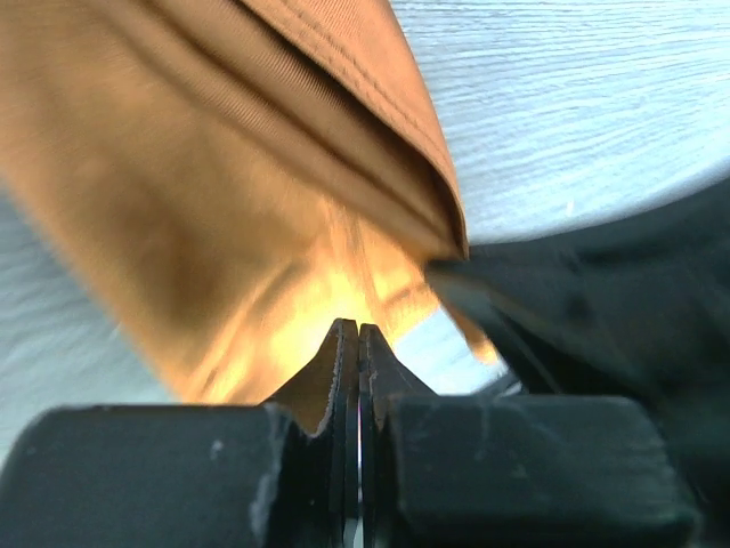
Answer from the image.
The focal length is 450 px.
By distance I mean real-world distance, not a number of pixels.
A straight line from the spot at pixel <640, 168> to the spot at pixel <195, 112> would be 29.1 cm long.
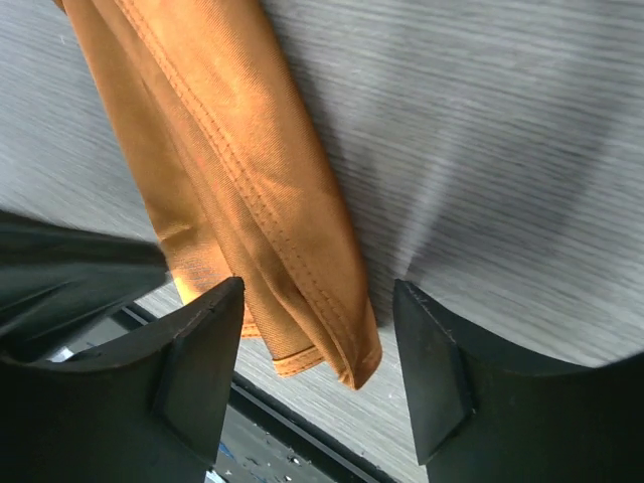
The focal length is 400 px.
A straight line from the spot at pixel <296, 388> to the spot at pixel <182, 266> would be 9.7 cm long.
